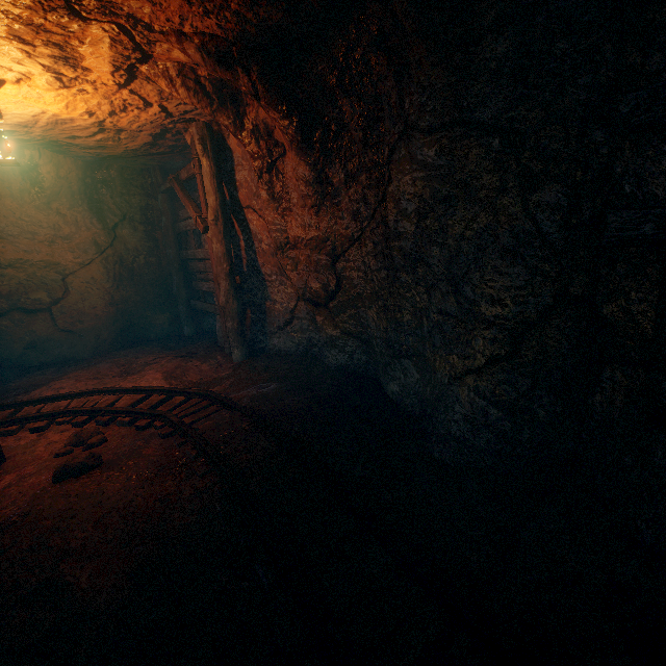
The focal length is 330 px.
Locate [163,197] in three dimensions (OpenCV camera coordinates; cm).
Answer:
(-446, -358, 878)

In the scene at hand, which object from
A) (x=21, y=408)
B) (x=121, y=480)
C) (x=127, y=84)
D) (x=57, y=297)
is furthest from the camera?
(x=57, y=297)

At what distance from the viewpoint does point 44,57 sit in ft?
12.4

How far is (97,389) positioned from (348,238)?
495 centimetres

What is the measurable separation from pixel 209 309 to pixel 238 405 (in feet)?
14.4

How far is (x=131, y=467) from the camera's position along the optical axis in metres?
3.73

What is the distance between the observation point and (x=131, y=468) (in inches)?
146

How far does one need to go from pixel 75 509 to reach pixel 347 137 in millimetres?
4988

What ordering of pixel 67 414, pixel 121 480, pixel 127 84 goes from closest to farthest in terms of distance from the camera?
pixel 121 480 < pixel 127 84 < pixel 67 414

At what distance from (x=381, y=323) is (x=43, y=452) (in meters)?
4.84

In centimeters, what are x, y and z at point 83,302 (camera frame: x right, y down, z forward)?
(-613, -76, 820)

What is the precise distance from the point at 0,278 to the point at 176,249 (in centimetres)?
368

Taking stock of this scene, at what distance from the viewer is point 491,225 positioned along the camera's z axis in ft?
10.1

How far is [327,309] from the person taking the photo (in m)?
5.69

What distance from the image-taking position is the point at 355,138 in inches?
164

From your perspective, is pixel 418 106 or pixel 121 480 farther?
pixel 121 480

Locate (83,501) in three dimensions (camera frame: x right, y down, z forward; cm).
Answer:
(-239, 161, 320)

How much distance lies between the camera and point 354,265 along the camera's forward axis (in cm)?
495

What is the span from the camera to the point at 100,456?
379 centimetres

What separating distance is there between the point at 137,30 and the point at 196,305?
6.53 m

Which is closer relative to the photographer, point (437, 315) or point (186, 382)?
point (437, 315)

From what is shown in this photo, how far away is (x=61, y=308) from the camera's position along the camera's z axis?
801 cm
